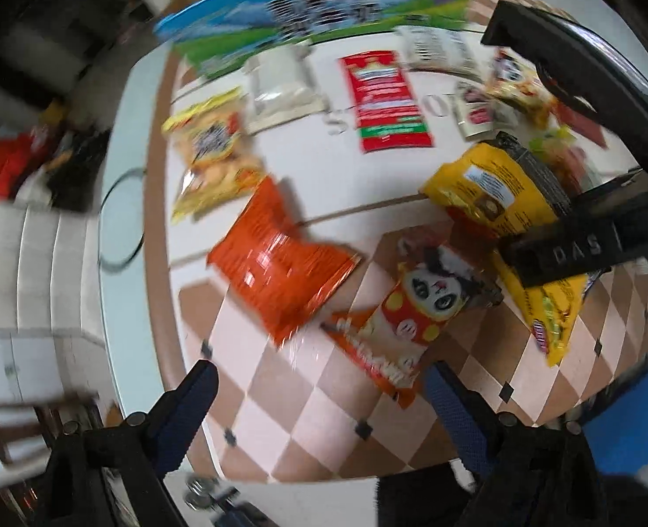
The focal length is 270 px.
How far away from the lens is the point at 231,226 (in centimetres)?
27.4

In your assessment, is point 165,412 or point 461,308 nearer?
point 165,412

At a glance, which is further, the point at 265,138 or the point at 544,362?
the point at 265,138

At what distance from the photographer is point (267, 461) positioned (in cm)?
23.5

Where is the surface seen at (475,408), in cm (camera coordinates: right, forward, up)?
(5.9, 8.0, -5.4)

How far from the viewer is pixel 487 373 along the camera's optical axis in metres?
0.207

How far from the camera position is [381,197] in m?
0.246

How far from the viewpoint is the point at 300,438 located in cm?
23.2

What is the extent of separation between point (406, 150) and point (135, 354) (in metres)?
0.420

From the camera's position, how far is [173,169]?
308mm

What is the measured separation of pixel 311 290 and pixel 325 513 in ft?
4.059

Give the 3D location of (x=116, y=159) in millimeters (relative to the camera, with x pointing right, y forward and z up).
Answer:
(-380, 363, 202)

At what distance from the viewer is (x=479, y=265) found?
21.3 cm

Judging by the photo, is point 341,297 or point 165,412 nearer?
point 165,412

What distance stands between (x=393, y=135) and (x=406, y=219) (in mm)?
92

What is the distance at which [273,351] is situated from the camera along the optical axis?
0.249 meters

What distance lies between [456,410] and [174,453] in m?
0.107

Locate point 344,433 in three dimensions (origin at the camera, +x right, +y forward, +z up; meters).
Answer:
(0.021, 0.224, -0.163)

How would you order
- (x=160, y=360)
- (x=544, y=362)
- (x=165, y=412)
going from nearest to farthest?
(x=165, y=412), (x=544, y=362), (x=160, y=360)

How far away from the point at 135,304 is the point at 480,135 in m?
0.470

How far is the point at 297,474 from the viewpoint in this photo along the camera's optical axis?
226 millimetres

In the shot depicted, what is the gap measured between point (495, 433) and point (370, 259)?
0.616 ft

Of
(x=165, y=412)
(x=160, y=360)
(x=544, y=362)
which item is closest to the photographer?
(x=165, y=412)
